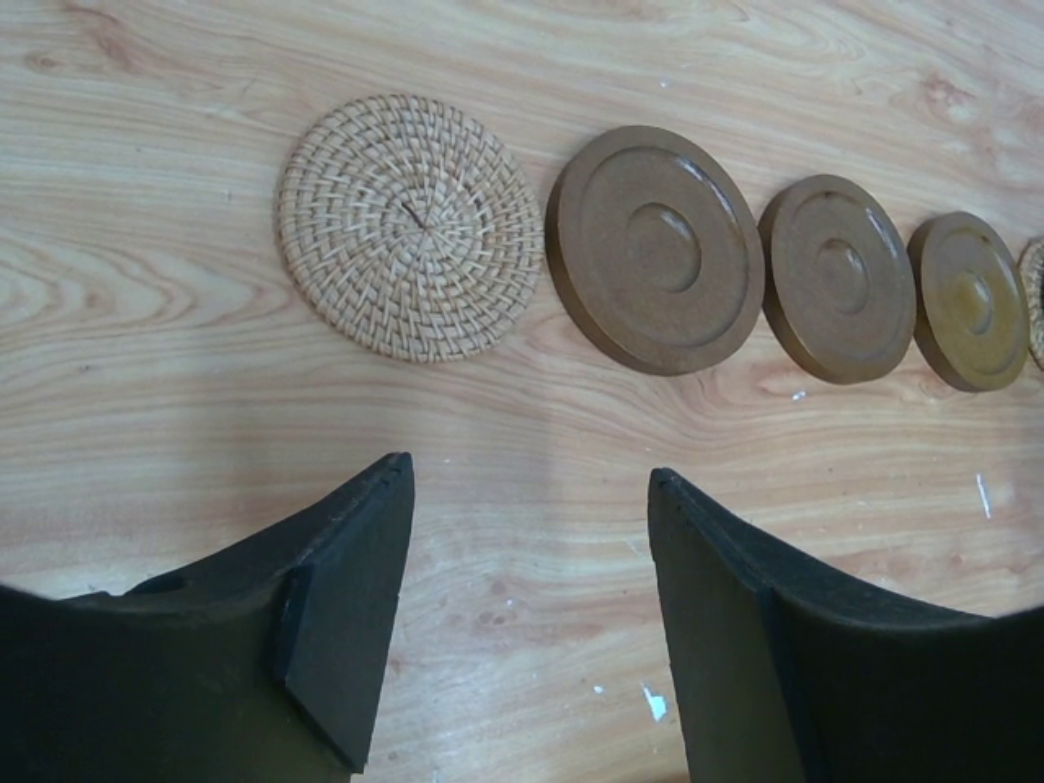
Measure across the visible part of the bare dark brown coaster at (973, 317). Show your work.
Physical span: about 11.0 cm
Opposite edges: (963, 212), (977, 391)
Span in the image = sqrt((977 - 963)^2 + (391 - 212)^2) = 180 px
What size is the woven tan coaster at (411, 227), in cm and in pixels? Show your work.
Physical span: about 9.6 cm
Opposite edges: (294, 154), (528, 302)
Span in the image = sqrt((528 - 294)^2 + (302 - 154)^2) = 277 px
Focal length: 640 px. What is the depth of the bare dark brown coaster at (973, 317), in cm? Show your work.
Depth = focal length * physical span / span in the image = 640 * 11.0 / 180 = 39.1 cm
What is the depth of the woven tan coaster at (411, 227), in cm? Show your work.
Depth = focal length * physical span / span in the image = 640 * 9.6 / 277 = 22.2 cm
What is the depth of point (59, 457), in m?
0.178
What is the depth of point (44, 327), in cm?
18.1
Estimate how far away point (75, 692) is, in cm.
4.5
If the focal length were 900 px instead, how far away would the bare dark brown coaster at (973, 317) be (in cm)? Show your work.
Depth = focal length * physical span / span in the image = 900 * 11.0 / 180 = 55.0 cm
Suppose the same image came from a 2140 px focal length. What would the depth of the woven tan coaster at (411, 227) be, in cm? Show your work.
Depth = focal length * physical span / span in the image = 2140 * 9.6 / 277 = 74.2 cm
